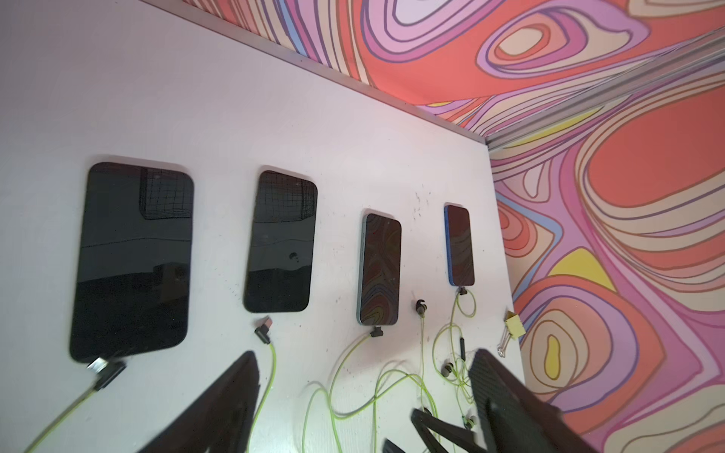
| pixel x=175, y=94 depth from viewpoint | 0.25 metres |
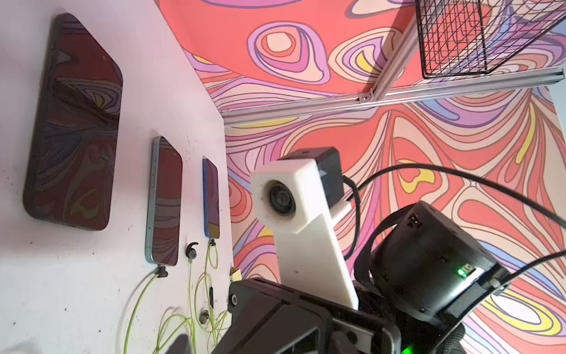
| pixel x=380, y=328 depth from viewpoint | 0.14 metres |
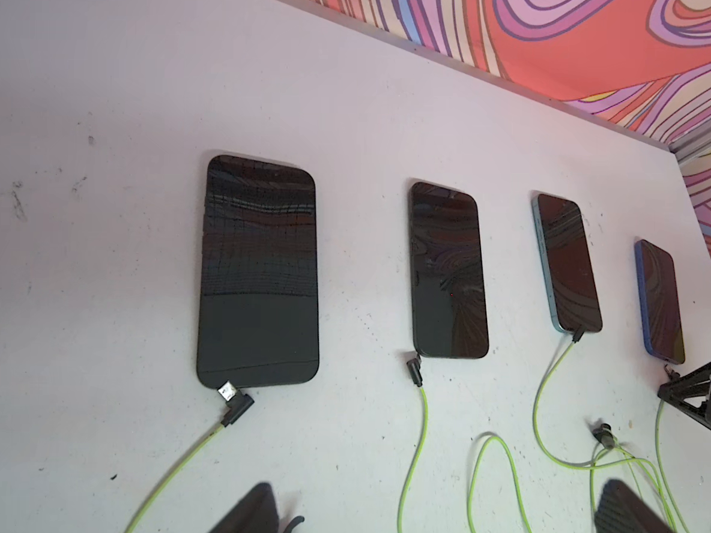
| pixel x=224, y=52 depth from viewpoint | 0.34 metres |
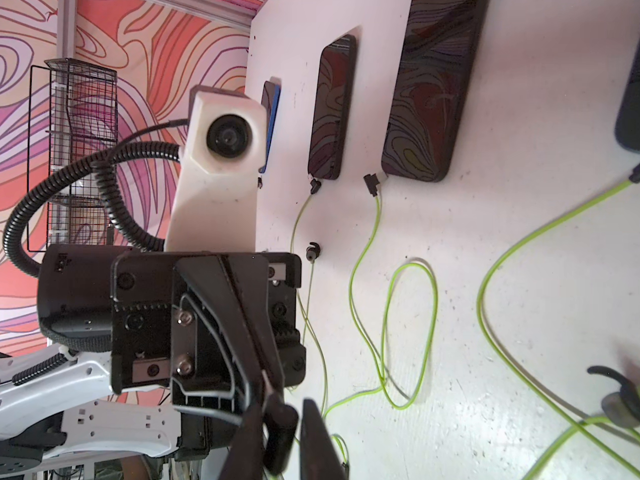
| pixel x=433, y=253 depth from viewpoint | 0.27 metres |
